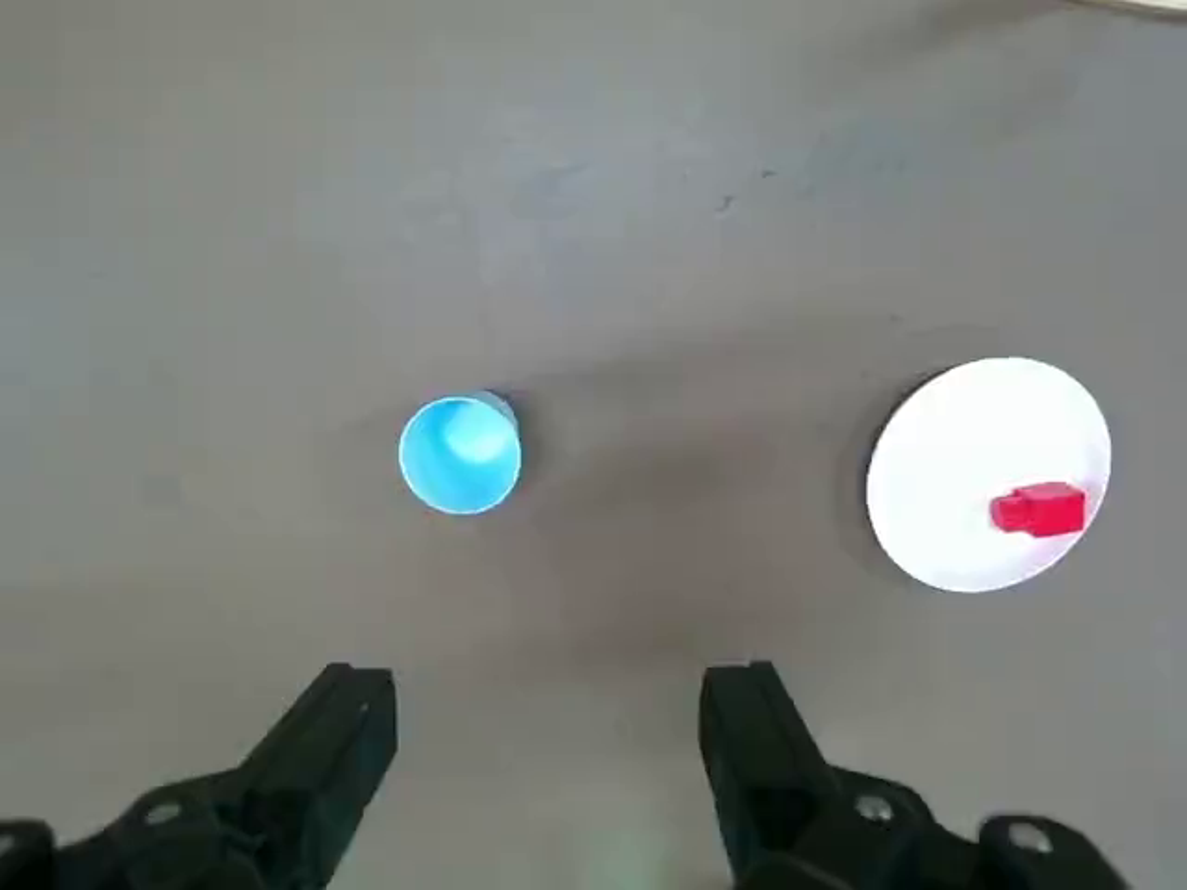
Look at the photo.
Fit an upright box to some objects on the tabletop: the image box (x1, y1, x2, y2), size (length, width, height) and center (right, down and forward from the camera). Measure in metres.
1. blue cup: [397, 391, 521, 515]; [0.078, 0.077, 0.048]; [-0.093, 0.004, 0.510] m
2. white plate: [866, 358, 1111, 593]; [0.180, 0.180, 0.016]; [0.298, 0.024, 0.540] m

